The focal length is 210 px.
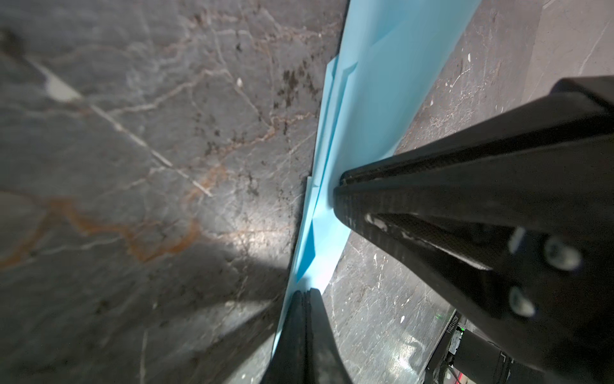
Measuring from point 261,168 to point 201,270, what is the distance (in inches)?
1.37

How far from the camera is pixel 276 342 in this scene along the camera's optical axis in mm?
93

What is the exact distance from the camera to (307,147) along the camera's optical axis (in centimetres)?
8.4

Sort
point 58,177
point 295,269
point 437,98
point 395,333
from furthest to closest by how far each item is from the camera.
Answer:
point 395,333 → point 437,98 → point 295,269 → point 58,177

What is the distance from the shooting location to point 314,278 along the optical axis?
3.96 inches

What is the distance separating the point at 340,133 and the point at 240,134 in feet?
0.15

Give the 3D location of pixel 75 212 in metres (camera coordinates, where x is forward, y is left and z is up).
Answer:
(0.045, 0.049, -0.006)

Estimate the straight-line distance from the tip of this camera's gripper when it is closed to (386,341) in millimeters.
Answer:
138

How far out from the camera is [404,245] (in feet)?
0.27

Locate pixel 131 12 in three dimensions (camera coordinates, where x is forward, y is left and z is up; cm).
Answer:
(4.5, 3.7, 3.3)

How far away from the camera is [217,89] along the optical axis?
0.06 m

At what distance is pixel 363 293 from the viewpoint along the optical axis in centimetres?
13.9

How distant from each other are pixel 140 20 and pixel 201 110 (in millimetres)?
20

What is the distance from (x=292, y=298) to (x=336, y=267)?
3.2 cm

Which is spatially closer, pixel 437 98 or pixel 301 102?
pixel 301 102

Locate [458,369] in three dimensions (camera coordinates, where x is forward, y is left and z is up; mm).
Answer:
(351, -249, -287)

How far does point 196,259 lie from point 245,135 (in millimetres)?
38

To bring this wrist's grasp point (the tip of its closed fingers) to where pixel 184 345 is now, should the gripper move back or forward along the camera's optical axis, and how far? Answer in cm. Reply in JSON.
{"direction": "back", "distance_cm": 2.8}

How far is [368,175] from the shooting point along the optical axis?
0.09m

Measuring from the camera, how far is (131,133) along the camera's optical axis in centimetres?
4.9

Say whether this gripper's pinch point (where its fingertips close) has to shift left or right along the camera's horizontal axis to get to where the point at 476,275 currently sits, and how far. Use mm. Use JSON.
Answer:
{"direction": "right", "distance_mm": 62}

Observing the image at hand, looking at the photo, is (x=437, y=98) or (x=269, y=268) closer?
(x=269, y=268)

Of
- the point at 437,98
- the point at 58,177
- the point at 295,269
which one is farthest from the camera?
the point at 437,98

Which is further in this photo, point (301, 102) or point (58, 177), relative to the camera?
point (301, 102)

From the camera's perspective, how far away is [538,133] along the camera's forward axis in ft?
0.20

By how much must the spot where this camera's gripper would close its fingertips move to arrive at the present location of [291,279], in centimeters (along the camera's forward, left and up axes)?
(-0.3, 0.6, 1.2)

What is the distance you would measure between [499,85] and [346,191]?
0.33 meters
